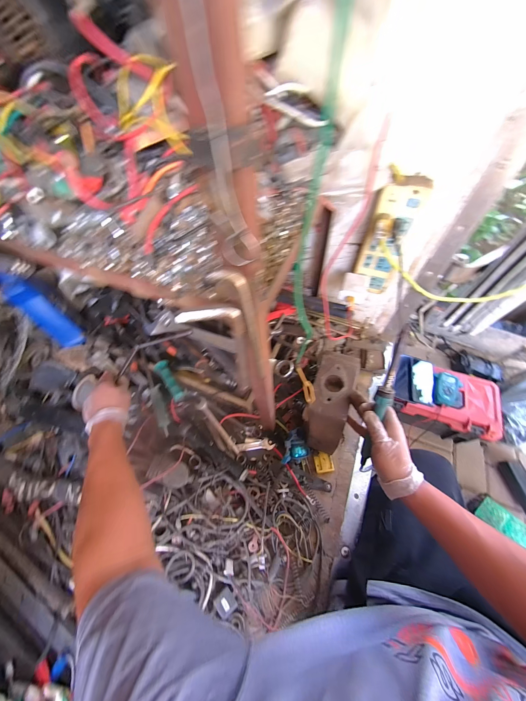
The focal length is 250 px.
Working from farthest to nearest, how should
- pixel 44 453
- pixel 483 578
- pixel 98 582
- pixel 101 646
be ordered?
pixel 44 453 > pixel 483 578 > pixel 98 582 > pixel 101 646

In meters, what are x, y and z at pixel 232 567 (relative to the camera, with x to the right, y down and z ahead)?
(-0.056, 0.403, 0.457)

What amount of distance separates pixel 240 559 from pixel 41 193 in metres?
0.65

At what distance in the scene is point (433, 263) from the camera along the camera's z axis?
508 millimetres

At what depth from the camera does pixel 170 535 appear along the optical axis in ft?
1.55

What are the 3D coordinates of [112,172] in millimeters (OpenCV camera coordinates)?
(-173, -204, 282)

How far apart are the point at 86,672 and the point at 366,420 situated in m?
0.40

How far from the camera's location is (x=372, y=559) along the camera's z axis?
429 millimetres

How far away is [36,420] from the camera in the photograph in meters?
0.58

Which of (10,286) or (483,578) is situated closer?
(483,578)

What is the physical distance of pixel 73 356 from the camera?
0.63 metres

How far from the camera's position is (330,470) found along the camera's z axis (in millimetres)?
532

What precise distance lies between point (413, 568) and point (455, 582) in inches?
2.31

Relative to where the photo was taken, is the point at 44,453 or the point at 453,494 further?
the point at 44,453

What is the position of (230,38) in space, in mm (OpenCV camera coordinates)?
(-12, -115, 90)

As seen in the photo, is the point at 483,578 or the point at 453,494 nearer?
the point at 483,578

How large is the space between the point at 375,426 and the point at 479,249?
73.0 cm

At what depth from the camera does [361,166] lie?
0.921 ft

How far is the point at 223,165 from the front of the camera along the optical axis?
0.11 metres

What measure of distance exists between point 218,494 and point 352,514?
278 mm

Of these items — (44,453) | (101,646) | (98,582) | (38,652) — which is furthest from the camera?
(44,453)

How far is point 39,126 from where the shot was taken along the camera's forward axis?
27.6cm

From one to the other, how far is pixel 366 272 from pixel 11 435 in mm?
920
